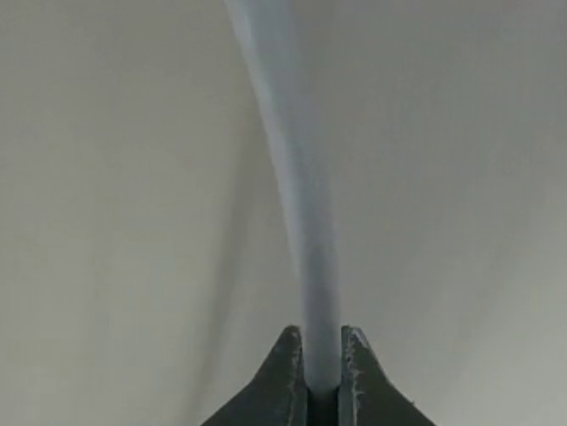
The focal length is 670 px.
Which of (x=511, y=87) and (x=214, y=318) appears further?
(x=214, y=318)

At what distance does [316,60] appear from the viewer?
0.19 m

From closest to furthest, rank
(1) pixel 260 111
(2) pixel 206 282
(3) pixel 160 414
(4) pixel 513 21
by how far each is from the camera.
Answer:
(4) pixel 513 21
(1) pixel 260 111
(2) pixel 206 282
(3) pixel 160 414

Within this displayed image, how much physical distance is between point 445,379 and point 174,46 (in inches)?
5.37

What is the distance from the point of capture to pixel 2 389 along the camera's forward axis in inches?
10.22

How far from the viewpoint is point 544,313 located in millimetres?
202

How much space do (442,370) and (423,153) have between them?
7.4 centimetres

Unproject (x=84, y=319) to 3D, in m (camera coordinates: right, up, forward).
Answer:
(-0.071, -0.039, 0.240)

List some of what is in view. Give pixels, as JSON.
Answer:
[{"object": "thin pale grey cable", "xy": [263, 55]}]

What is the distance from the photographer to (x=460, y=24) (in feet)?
0.59

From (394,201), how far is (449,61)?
0.142 ft

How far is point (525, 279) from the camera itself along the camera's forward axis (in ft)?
0.66

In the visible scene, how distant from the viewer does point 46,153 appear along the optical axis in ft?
0.73

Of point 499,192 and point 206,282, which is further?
point 206,282

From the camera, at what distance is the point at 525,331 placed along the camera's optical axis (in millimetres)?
205

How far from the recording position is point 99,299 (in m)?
0.24

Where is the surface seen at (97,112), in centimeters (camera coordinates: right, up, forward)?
(-5.8, 3.1, 21.3)

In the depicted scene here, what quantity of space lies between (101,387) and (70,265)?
5.0cm
